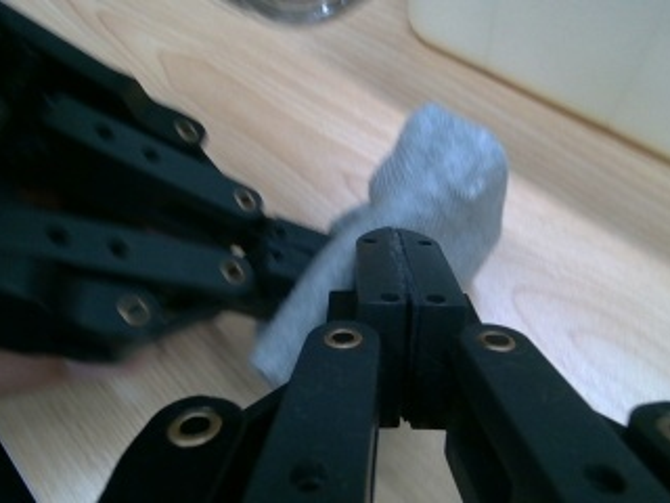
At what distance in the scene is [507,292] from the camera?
14.6 cm

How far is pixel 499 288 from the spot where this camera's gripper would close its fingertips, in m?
0.054

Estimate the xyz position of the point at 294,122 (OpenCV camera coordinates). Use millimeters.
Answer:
(-17, -56, 197)

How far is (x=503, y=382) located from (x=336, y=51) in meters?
0.199

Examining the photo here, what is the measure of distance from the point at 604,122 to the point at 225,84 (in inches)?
6.46

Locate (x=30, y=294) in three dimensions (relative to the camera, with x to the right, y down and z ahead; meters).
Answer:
(-0.047, 0.007, 0.073)

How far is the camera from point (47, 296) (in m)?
0.076

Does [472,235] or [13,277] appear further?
[472,235]

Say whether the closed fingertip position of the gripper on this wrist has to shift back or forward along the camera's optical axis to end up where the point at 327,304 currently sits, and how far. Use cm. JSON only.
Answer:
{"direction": "back", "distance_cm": 2.2}

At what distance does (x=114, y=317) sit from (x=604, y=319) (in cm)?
13.6

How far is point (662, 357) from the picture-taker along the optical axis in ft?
0.427

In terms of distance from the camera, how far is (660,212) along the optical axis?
15.6 centimetres

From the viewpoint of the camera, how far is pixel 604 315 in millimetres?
139

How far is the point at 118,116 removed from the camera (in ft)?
0.342

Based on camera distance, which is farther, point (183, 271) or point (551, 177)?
point (551, 177)

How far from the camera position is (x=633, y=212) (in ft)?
0.517

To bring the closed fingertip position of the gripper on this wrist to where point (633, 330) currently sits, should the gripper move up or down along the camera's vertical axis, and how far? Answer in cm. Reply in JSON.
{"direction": "down", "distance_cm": 1.8}

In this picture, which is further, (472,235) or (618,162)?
(618,162)

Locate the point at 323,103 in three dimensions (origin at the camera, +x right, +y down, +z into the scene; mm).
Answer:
(-5, -65, 202)

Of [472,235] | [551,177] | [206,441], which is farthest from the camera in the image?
[551,177]

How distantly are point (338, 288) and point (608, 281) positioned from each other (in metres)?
0.104

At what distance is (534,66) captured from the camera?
0.178 m

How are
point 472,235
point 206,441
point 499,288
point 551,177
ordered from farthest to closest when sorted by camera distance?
1. point 551,177
2. point 499,288
3. point 472,235
4. point 206,441

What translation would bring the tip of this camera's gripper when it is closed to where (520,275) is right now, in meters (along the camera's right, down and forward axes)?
(0.048, 0.002, 0.037)

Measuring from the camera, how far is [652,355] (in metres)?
0.131

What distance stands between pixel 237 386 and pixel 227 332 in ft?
0.061

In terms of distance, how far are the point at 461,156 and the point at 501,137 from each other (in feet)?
0.345
